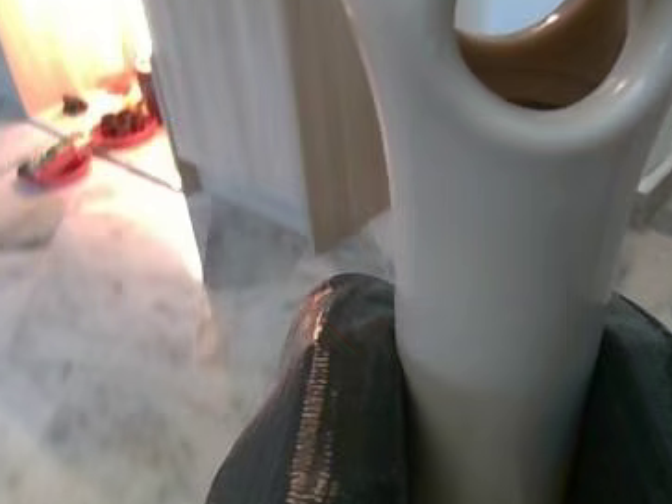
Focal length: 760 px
Prompt: What depth does the camera see the pale dustpan handle at column 521, row 193 at in centimetres? A rough figure will do. Answer in a sentence.
Response: The camera is 6 cm from the pale dustpan handle at column 521, row 193.

Prompt: I need the actual distance from point column 393, row 360 to point column 478, row 171, not the on-screen one. [centimetres] A rough figure will do. Tell me briefly.
Response: roughly 2 cm

Prompt: Find the distance between point column 437, row 132 and the camera. [centimetres] A rough figure will do. Tell me briefly.
Response: 6 cm or so.

